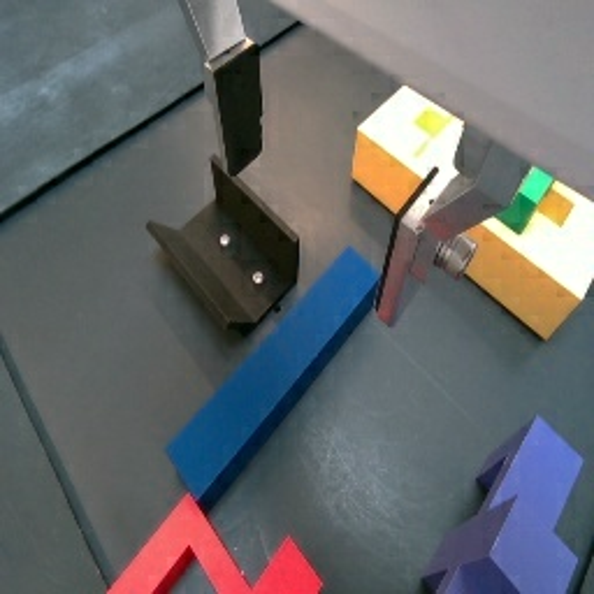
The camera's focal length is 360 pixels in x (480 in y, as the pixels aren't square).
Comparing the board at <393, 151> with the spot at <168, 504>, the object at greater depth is the board at <393, 151>.
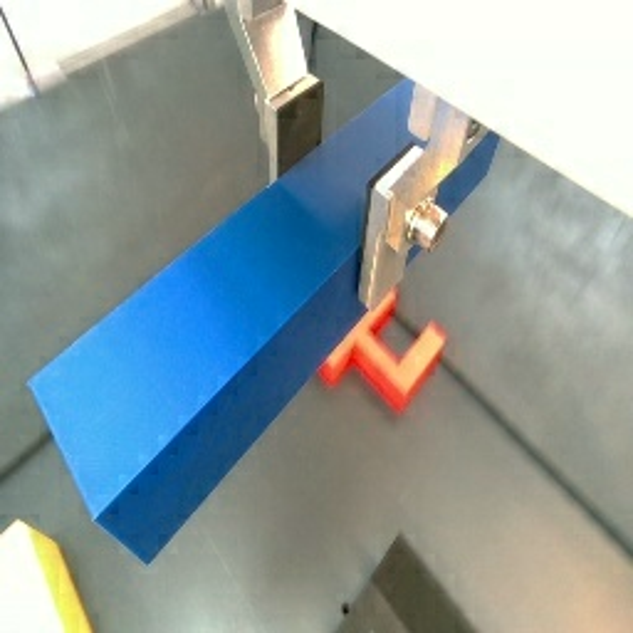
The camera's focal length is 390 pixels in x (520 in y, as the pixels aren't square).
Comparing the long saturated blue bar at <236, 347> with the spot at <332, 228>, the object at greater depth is the spot at <332, 228>.
